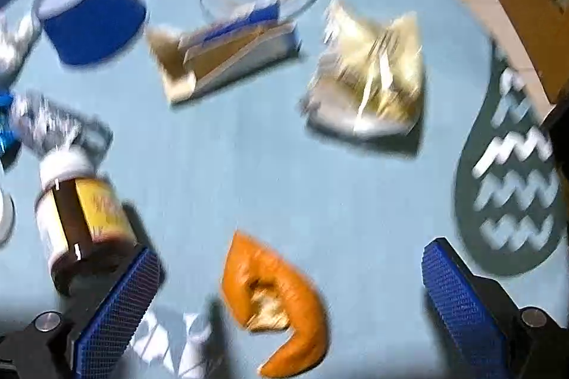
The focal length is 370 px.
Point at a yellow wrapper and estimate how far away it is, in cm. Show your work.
Position in the image: (371, 74)
Edges: (319, 64), (424, 85)
Apparent size = sqrt((424 - 319)^2 + (85 - 64)^2) = 107 px
Actual size: about 5.1 cm
Depth = focal length * actual size / apparent size = 370 * 5.1 / 107 = 17.6 cm
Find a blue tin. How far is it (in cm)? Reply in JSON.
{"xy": [91, 18], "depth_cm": 20.1}
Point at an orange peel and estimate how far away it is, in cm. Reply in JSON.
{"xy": [276, 306], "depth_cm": 13.6}
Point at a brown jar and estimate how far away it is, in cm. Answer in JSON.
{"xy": [80, 217], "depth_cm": 12.8}
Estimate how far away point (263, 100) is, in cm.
19.6
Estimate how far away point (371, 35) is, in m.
0.17
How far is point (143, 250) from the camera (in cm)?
10.2
